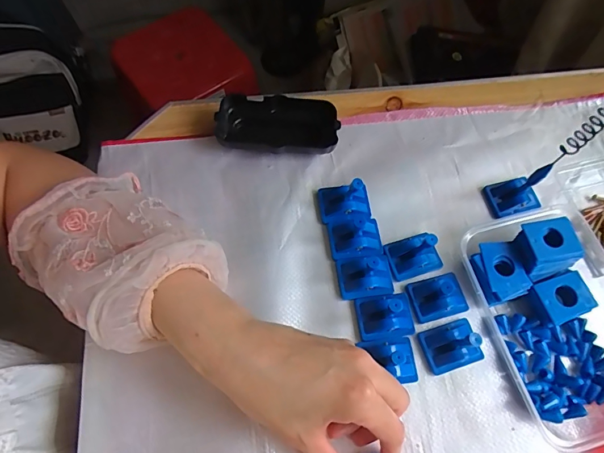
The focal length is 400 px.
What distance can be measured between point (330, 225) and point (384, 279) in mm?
66

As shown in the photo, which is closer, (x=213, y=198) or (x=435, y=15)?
(x=213, y=198)

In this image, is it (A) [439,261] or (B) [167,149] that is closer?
(A) [439,261]

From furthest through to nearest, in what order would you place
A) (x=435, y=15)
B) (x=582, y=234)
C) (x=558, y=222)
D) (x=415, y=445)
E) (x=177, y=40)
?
(x=435, y=15)
(x=177, y=40)
(x=582, y=234)
(x=558, y=222)
(x=415, y=445)

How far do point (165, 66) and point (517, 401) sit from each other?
993mm

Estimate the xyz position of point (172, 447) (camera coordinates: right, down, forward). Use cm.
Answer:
(-9.1, 15.5, 28.1)

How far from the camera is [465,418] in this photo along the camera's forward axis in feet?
1.00

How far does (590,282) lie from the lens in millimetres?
352

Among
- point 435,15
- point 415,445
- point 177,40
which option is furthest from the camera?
point 435,15

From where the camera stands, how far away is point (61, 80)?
1.09m

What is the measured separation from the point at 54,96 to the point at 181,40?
43.1 cm

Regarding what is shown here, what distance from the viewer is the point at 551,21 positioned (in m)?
0.72

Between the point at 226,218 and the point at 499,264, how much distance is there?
0.773ft

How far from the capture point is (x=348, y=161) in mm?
384

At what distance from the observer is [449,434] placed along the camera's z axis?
0.986ft

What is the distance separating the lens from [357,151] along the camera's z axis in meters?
0.39

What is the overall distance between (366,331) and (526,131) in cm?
27.0

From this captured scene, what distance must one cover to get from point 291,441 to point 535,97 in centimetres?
41.6

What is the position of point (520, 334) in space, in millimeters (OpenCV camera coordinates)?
(179, 88, 328)

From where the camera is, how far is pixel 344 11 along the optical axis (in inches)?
42.59

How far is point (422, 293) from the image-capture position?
1.087 feet

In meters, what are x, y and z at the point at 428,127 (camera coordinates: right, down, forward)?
(0.128, -0.100, 0.405)

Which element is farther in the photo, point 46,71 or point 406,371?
point 46,71
